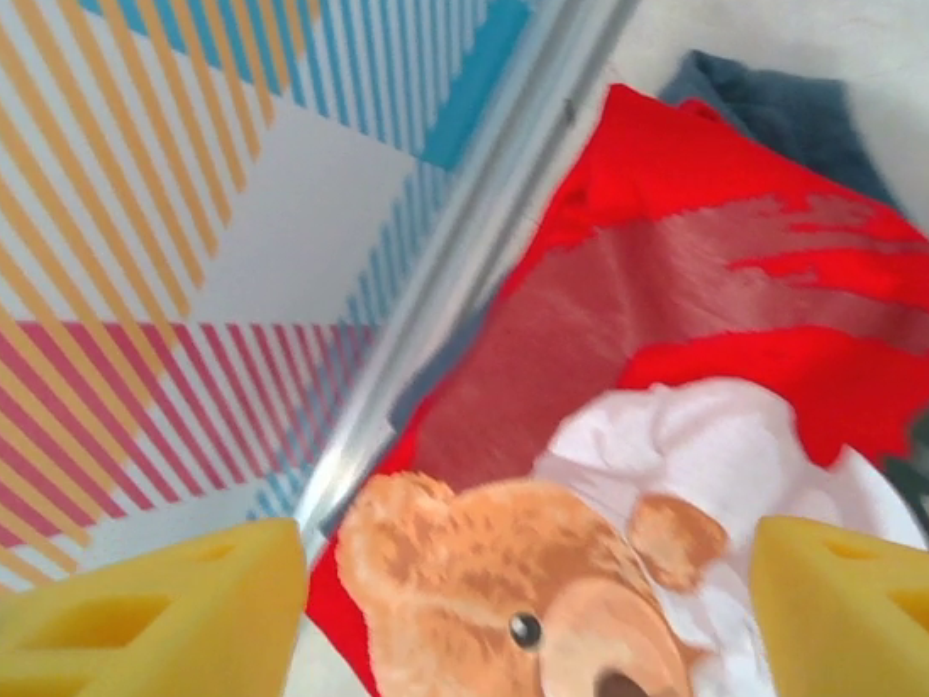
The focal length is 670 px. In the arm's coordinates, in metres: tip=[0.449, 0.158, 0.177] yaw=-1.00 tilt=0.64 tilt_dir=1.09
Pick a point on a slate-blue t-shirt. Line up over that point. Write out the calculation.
Slate-blue t-shirt: at (785, 105)
Where the gripper would land: (654, 455)
Error right in the picture ≈ 0.041 m
Error up in the picture ≈ 0.109 m
Picture right, in the arm's axes = (cos(yaw), sin(yaw)) = (cos(-1.00), sin(-1.00)) = (0.540, -0.841)
Picture up, in the arm's axes = (-sin(yaw), cos(yaw)) = (0.841, 0.540)
Move = error right × picture right + error up × picture up = 0.041 × (0.540, -0.841) + 0.109 × (0.841, 0.540) = (0.114, 0.024) m
Goal = tip + move = (0.449, 0.158) + (0.114, 0.024) = (0.563, 0.182) m
Length of the move = √(0.114² + 0.024²) = 0.116 m
Lined up before moving (within 0.02 m)? 0.116 ≥ 0.02, so no
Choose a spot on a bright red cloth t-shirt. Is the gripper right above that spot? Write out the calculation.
Bright red cloth t-shirt: at (716, 284)
Where the gripper would land: (654, 455)
Error right in the picture ≈ 0.020 m
Error up in the picture ≈ 0.048 m
Picture right, in the arm's axes = (cos(yaw), sin(yaw)) = (cos(-1.00), sin(-1.00)) = (0.540, -0.841)
Picture up, in the arm's axes = (-sin(yaw), cos(yaw)) = (0.841, 0.540)
Move = error right × picture right + error up × picture up = 0.020 × (0.540, -0.841) + 0.048 × (0.841, 0.540) = (0.051, 0.009) m
Goal = tip + move = (0.449, 0.158) + (0.051, 0.009) = (0.500, 0.167) m
Length of the move = √(0.051² + 0.009²) = 0.052 m
Lined up (within 0.02 m)? 0.052 ≥ 0.02, so no
